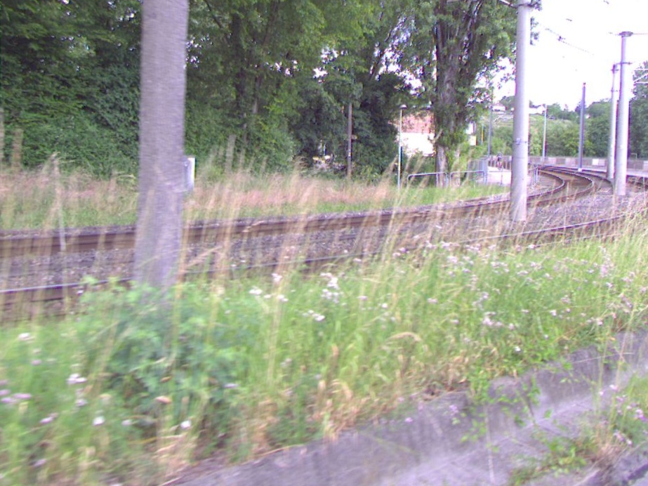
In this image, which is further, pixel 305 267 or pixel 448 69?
pixel 448 69

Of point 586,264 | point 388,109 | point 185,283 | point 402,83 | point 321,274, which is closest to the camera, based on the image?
point 586,264

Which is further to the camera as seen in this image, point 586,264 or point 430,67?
point 430,67

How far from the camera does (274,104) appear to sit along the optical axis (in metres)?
23.7

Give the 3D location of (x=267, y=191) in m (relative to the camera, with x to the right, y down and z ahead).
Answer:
(-1.59, -1.38, 19.12)

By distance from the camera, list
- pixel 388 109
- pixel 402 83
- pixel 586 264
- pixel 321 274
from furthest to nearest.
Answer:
1. pixel 388 109
2. pixel 402 83
3. pixel 321 274
4. pixel 586 264

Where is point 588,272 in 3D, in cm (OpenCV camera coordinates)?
(195, 20, 541)

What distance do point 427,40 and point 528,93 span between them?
15.5m

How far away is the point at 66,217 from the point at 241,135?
10.3 metres

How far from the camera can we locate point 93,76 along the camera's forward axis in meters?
18.0

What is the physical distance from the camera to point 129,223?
13.9 metres

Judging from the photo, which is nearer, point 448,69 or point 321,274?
point 321,274

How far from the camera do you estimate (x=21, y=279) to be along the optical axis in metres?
8.02

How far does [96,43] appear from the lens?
18.1 metres

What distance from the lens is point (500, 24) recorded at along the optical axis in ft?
101

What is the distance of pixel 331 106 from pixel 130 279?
81.1 ft

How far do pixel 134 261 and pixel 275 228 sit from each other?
175 inches

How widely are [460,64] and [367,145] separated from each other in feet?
20.1

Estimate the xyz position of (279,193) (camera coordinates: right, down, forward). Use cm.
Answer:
(-129, -134, 1958)

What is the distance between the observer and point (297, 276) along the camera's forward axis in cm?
960

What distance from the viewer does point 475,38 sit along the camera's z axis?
110 feet

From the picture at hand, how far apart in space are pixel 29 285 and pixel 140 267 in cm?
188

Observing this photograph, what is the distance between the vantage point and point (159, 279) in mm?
8529
